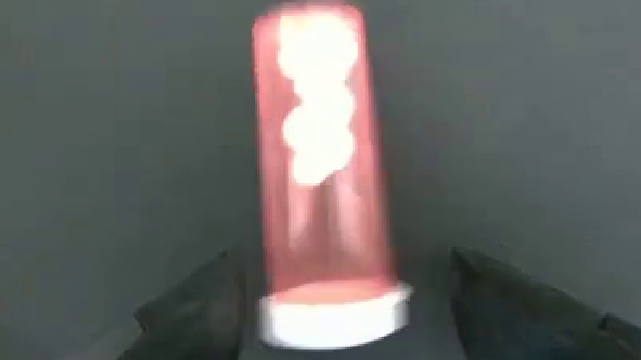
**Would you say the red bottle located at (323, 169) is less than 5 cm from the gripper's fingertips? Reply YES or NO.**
YES

